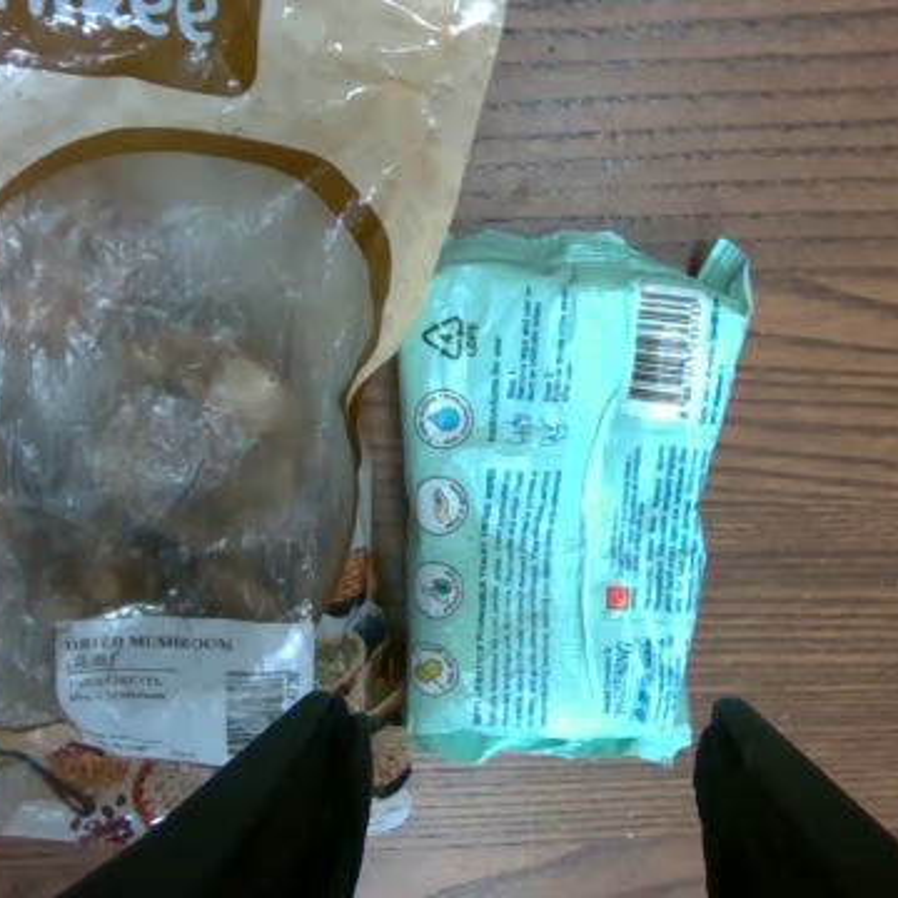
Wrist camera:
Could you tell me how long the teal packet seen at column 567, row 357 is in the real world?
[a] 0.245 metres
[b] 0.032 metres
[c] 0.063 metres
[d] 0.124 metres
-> d
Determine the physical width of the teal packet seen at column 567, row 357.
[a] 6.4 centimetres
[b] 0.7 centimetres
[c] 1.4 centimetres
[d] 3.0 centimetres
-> a
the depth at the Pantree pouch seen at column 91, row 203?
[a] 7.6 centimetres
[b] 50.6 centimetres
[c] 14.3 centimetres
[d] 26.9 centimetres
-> c
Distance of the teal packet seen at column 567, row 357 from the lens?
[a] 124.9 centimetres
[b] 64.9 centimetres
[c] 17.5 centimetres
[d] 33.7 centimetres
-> c
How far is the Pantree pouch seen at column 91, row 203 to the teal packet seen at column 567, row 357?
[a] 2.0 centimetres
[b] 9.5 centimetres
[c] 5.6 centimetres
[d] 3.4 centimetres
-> b
